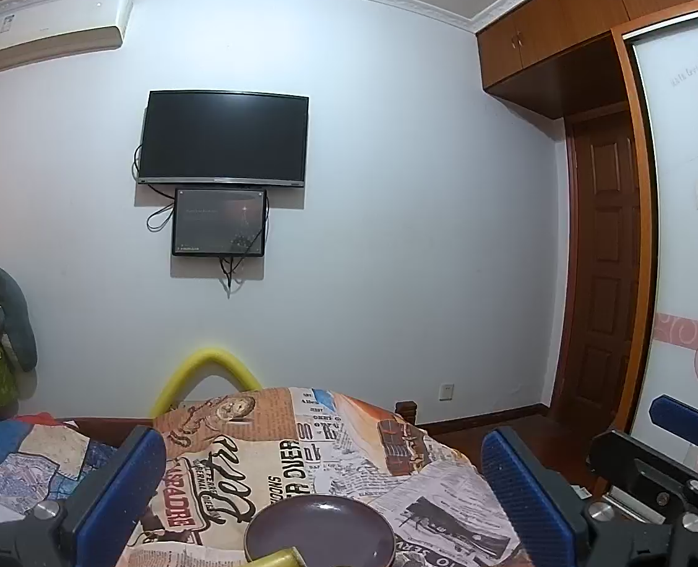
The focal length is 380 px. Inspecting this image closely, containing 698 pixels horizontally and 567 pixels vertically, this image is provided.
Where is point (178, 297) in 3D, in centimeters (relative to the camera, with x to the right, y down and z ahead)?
(-74.0, 4.9, 154.3)

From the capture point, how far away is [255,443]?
695 mm

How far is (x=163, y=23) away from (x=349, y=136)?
3.752ft

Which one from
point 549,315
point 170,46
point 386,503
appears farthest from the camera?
point 549,315

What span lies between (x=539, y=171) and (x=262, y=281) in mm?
1861

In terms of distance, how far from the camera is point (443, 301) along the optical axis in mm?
1992

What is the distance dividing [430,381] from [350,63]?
5.716 feet

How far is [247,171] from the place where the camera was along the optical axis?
5.047 ft

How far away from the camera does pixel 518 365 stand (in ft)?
7.34

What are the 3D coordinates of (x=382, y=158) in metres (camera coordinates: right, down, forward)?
(0.171, -0.622, 1.822)

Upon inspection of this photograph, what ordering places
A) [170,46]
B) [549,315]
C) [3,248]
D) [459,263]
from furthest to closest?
1. [549,315]
2. [459,263]
3. [170,46]
4. [3,248]

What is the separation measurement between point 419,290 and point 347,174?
68.6 centimetres

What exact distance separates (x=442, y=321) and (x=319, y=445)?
1.40m

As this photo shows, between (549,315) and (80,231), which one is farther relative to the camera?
(549,315)

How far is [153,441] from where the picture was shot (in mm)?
98

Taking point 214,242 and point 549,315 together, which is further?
point 549,315

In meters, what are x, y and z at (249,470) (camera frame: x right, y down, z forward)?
(-0.178, 0.337, 0.611)

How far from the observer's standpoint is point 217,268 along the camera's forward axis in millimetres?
1596

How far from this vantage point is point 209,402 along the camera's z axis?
90.1 centimetres

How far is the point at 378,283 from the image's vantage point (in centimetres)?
185.6

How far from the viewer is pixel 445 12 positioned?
184.3cm

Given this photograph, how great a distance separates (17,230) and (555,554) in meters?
1.99

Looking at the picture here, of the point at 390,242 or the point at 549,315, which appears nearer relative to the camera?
the point at 390,242
